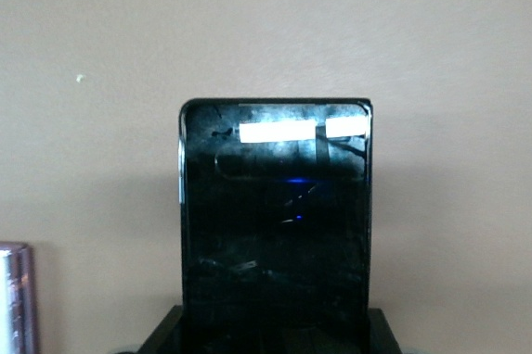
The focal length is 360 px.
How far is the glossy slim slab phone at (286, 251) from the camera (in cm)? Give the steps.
Actual size ≈ 6.9 cm
Endpoints: (182, 251), (369, 251)
Size in the image = 369 − 182 = 187 px
Depth = focal length × actual size ÷ size in the image = 360 × 6.9 ÷ 187 = 13.3 cm
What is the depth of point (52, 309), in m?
0.18
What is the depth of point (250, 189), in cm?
12.9
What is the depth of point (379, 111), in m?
0.17
